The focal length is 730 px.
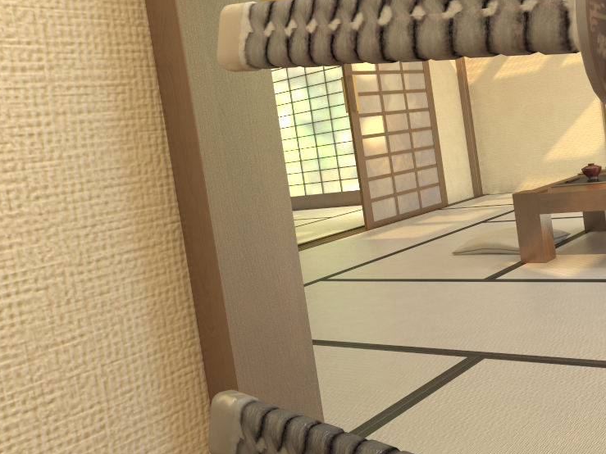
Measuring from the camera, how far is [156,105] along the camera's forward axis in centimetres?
118

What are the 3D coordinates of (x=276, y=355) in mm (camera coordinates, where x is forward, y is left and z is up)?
(1249, 44, -218)

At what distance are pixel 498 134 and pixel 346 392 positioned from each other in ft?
19.0

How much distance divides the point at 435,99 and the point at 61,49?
638 cm

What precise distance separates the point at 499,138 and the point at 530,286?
4618 millimetres

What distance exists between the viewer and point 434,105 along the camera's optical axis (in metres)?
6.91

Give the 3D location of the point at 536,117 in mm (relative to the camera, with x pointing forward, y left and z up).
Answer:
(7103, -2322, 1086)

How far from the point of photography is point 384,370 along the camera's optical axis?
225cm

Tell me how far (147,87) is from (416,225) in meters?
4.77

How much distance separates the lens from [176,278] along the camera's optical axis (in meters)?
1.19

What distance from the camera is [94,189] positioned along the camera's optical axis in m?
1.09

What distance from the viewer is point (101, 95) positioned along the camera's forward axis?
43.4 inches

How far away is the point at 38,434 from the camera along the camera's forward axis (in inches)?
39.9

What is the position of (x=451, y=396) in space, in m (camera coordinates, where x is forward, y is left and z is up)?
(1.95, -0.40, -0.45)

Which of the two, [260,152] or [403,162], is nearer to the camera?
[260,152]

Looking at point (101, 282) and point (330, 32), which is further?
point (101, 282)

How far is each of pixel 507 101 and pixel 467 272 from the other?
419cm

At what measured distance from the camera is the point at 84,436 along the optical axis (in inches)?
41.9

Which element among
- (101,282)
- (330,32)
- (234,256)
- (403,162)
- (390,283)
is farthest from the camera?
(403,162)

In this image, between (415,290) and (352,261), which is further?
(352,261)

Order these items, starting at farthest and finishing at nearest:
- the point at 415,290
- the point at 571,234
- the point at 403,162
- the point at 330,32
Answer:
1. the point at 403,162
2. the point at 571,234
3. the point at 415,290
4. the point at 330,32

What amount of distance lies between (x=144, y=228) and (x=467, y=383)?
3.95 feet

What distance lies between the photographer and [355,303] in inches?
129
